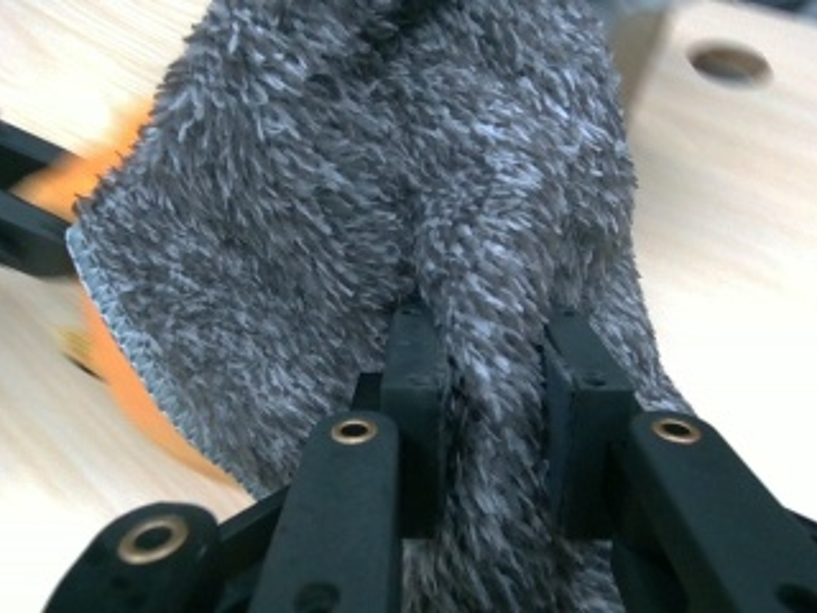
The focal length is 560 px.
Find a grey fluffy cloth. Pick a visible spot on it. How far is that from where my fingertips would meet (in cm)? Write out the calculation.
Where the fingertips would meet: at (479, 338), depth ≈ 11.2 cm
Grey fluffy cloth: at (379, 159), depth ≈ 10.2 cm
Ahead = object depth - fingertip depth = 10.2 - 11.2 = -1.0 cm
Right of the fingertips ≈ -1.9 cm
Down from the fingertips ≈ -3.3 cm
Total distance = sqrt(ahead^2 + right^2 + down^2) = sqrt((-1.0)^2 + (-1.9)^2 + (-3.3)^2) = 3.9 cm
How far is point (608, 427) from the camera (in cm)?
7.6
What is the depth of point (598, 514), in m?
0.08
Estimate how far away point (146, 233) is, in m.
0.11
